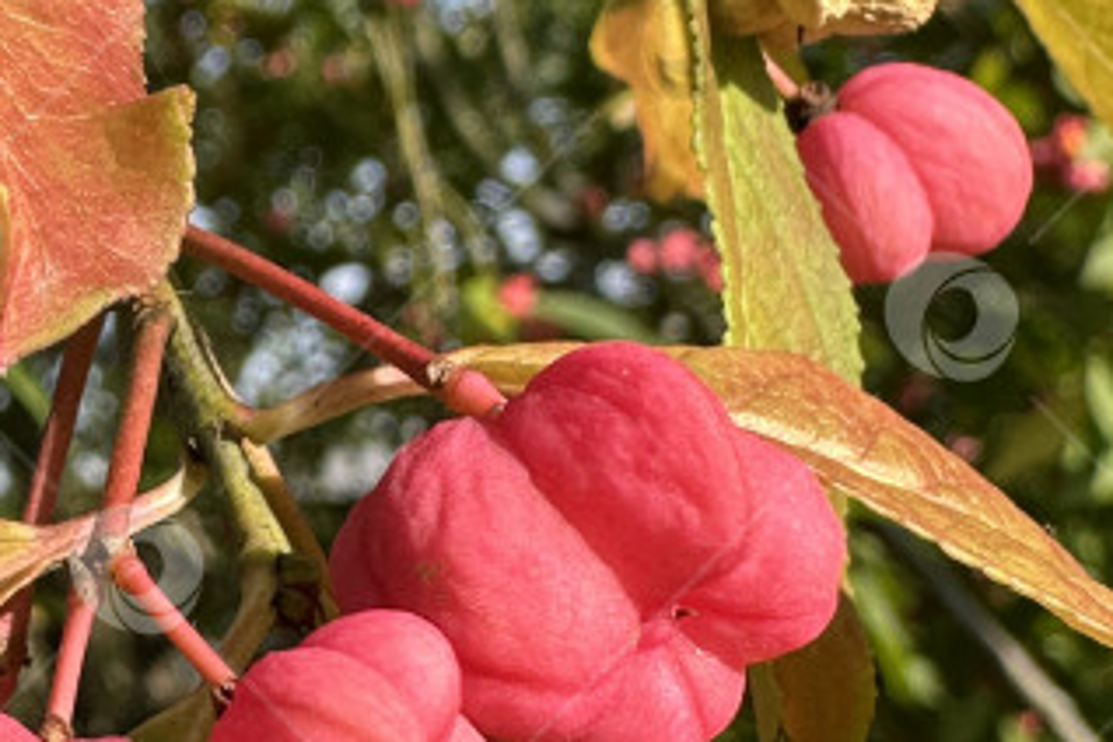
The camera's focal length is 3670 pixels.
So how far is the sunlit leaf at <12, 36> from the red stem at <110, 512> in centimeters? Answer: 1.4 centimeters.
